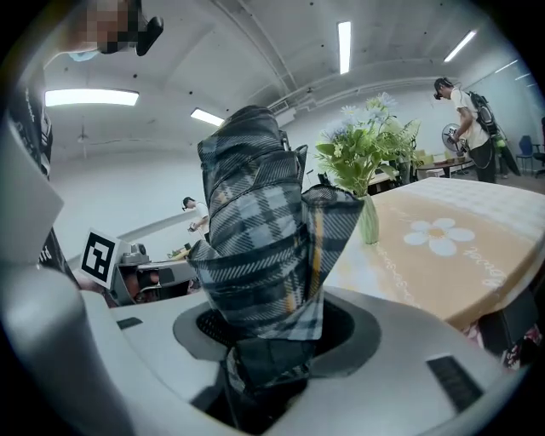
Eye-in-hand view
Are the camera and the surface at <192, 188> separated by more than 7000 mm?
no
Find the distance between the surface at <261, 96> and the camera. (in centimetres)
206.9 cm
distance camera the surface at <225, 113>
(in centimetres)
218.9 cm
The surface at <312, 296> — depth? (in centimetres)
6.6 cm
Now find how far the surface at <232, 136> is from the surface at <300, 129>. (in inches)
130.5 in
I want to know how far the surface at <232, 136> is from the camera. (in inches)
2.7 in
